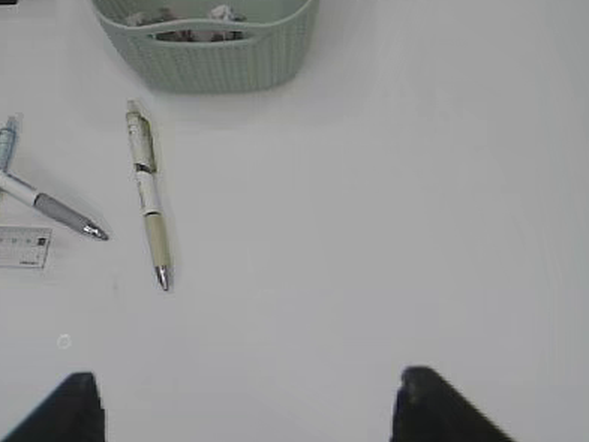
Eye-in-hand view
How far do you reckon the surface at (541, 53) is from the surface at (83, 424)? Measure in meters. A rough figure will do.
The distance from the surface at (541, 53) to the surface at (83, 424) is 0.51 metres.
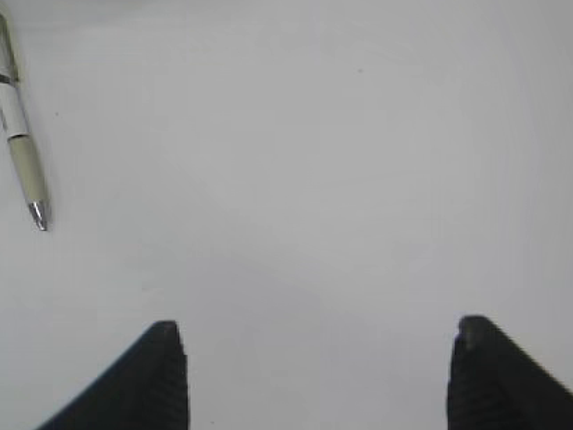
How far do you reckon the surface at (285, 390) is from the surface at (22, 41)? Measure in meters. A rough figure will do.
The distance from the surface at (285, 390) to the surface at (22, 41) is 0.26 metres.
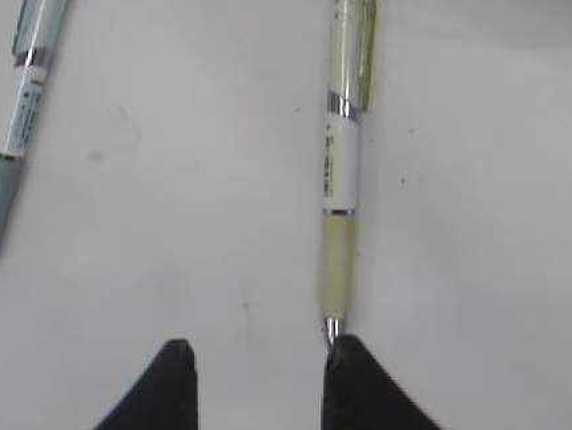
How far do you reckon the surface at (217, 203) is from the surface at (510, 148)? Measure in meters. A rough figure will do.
The distance from the surface at (217, 203) to the surface at (510, 148) is 0.11 metres.
